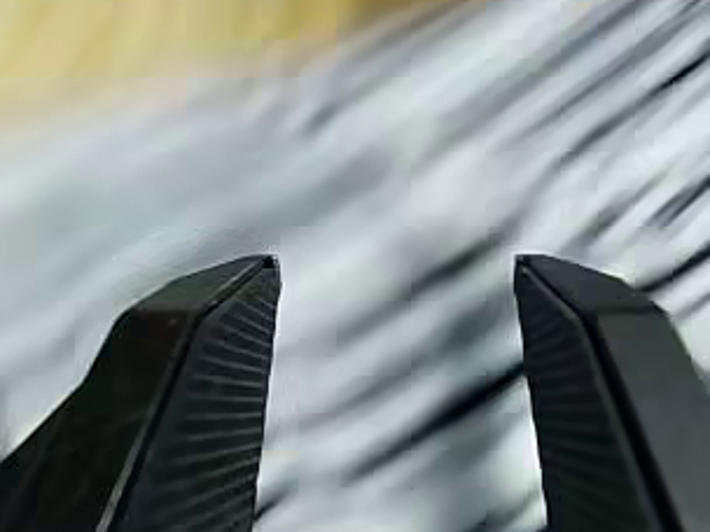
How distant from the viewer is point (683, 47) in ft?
0.613

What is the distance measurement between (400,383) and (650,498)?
0.232 feet

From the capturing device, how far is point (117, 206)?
0.497 feet

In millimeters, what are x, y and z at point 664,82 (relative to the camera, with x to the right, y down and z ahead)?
(82, -48, 179)

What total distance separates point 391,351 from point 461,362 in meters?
0.013

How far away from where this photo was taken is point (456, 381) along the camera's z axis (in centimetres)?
12.5

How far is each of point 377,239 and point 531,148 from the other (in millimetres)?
48

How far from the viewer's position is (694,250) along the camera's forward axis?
14.7 cm

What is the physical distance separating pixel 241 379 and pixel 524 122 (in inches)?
4.37

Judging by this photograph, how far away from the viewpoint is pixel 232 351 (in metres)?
0.083

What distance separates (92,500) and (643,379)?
1.90 inches

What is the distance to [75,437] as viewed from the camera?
64mm

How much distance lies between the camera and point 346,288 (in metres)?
0.138

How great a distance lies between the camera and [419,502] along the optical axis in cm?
11.3

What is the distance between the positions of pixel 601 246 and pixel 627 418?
92 mm

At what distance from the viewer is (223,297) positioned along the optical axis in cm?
8.2

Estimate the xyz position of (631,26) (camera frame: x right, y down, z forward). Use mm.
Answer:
(79, -68, 193)

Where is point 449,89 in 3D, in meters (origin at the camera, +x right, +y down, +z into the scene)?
(0.024, -0.045, 0.178)
